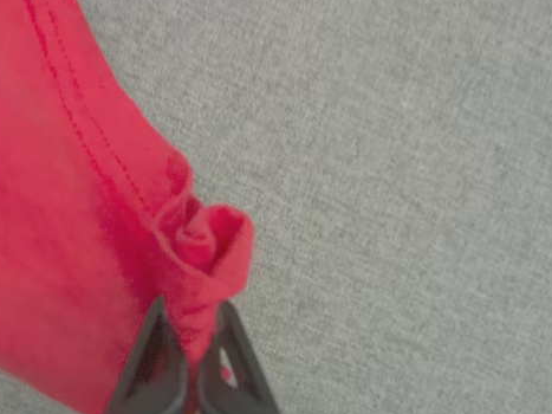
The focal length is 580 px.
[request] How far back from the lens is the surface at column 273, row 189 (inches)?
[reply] 7.0 in
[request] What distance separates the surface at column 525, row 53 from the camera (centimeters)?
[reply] 21.3 cm
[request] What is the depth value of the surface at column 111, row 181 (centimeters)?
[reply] 15.4 cm
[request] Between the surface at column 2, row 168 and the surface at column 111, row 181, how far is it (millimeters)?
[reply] 30 mm
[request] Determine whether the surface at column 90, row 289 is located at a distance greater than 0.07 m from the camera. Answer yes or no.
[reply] Yes
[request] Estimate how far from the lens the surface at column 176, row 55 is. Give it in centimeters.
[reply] 17.6 cm
